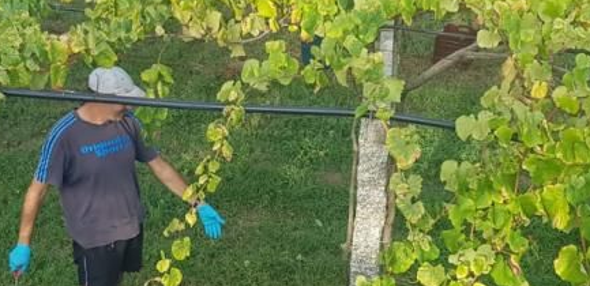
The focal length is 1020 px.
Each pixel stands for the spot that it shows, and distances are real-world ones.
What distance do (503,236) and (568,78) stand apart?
586 millimetres

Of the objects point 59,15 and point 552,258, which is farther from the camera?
point 59,15

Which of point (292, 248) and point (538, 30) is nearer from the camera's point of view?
point (538, 30)

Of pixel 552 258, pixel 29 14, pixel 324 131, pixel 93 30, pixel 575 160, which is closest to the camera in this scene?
pixel 575 160

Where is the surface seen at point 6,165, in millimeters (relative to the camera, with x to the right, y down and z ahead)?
(-2003, 156, 7018)

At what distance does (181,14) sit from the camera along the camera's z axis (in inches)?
173

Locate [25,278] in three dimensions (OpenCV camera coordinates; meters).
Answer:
(-1.51, 0.76, 5.69)

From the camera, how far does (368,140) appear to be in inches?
181

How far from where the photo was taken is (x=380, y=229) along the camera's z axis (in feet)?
15.6

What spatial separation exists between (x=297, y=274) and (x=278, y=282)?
0.13m

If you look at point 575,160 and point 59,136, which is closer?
point 575,160

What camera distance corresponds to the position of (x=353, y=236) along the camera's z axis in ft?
15.5

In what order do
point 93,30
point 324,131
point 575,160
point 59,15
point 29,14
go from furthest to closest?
point 59,15 > point 324,131 > point 29,14 > point 93,30 > point 575,160

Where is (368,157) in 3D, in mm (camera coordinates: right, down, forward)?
(329, 64, 4613)

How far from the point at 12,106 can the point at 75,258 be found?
3759mm

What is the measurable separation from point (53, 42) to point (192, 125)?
11.7 ft

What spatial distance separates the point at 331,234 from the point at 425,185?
3.39ft

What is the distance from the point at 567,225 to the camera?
3.47 metres

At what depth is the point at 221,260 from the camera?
5963mm

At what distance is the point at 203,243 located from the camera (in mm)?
6176

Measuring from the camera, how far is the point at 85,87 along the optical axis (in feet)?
27.0

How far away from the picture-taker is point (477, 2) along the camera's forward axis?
3963 millimetres

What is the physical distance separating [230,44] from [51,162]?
939 mm
